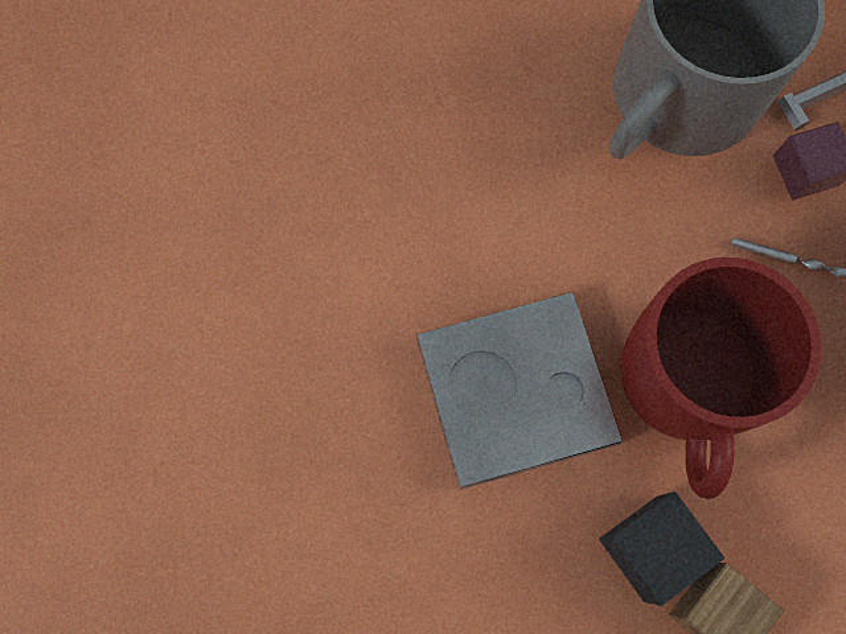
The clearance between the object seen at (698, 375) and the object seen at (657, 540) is 0.7 centimetres.
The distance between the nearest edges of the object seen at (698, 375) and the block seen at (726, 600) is 3.0 centimetres.
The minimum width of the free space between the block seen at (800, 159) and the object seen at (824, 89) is 1.0 centimetres.
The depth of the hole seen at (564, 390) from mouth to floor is 0.5 centimetres.
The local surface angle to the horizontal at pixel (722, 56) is 0°.
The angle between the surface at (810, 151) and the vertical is 90°.
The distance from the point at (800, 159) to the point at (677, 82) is 8.7 centimetres.
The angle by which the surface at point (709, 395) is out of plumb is 90°.
